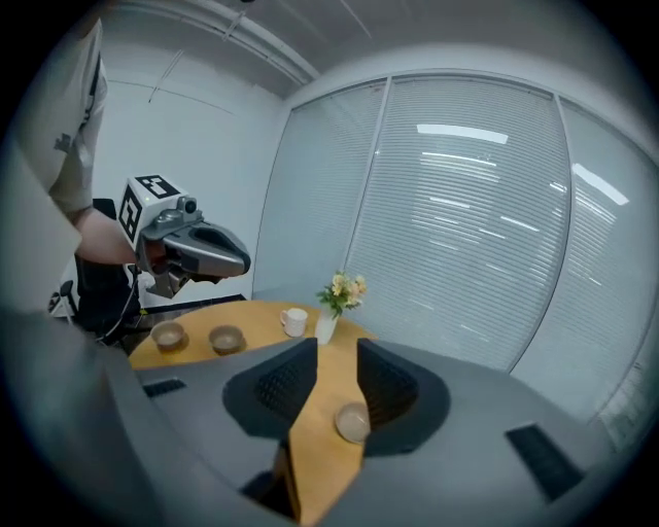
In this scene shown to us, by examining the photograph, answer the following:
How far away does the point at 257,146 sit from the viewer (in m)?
1.33

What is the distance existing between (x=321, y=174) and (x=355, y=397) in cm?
123.9

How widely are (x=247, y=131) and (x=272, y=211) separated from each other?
0.95 meters

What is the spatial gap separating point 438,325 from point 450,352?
160mm

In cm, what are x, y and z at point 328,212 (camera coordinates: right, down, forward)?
(-3.0, -33.5, 100.5)

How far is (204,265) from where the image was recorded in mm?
144

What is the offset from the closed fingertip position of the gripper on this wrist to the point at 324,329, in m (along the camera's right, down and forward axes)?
(-0.026, 0.204, 0.459)

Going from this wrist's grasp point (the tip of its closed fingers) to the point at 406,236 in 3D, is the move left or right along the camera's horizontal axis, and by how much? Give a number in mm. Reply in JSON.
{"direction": "right", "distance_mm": 372}

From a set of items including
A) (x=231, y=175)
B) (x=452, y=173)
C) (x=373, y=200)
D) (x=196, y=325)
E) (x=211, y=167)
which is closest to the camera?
(x=196, y=325)

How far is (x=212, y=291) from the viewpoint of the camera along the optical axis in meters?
1.48

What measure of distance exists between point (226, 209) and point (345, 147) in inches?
49.86

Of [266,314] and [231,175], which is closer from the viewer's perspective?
[266,314]

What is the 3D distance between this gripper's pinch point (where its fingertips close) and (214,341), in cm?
53.4

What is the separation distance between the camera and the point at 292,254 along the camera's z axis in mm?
1211

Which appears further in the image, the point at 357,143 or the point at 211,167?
the point at 211,167

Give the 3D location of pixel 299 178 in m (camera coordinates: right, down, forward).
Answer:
(-0.278, -0.683, 1.153)

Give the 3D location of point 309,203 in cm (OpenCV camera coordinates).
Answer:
(-17.8, -44.1, 109.8)

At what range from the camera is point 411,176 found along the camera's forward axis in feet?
2.27

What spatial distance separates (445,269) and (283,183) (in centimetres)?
136.7

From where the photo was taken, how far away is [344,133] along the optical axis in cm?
90.5

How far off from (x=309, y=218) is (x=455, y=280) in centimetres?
97.4

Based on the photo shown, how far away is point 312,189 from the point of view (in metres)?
1.08

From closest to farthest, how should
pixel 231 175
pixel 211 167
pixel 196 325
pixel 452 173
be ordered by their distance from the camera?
pixel 196 325 → pixel 452 173 → pixel 211 167 → pixel 231 175

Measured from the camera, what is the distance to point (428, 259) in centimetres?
67.1

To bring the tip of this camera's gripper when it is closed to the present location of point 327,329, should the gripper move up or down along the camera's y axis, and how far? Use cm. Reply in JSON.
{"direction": "down", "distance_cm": 20.4}

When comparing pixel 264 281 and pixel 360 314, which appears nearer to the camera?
pixel 360 314

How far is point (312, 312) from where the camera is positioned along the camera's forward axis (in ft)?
2.68
